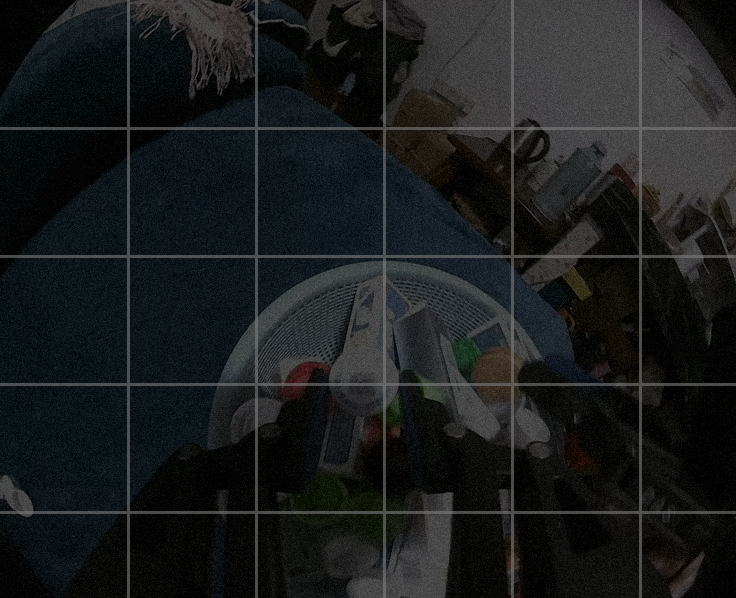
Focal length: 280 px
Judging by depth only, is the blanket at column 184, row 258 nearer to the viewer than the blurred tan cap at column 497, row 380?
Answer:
No.
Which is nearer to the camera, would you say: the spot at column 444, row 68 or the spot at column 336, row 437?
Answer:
The spot at column 336, row 437 is nearer.
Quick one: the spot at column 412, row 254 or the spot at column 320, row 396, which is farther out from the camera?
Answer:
I think the spot at column 412, row 254.
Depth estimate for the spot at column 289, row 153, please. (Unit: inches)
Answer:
14.6 inches, roughly.
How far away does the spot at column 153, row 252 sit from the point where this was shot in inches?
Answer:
Depth: 9.0 inches.
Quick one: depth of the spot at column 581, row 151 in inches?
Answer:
Roughly 23.3 inches from the viewpoint.
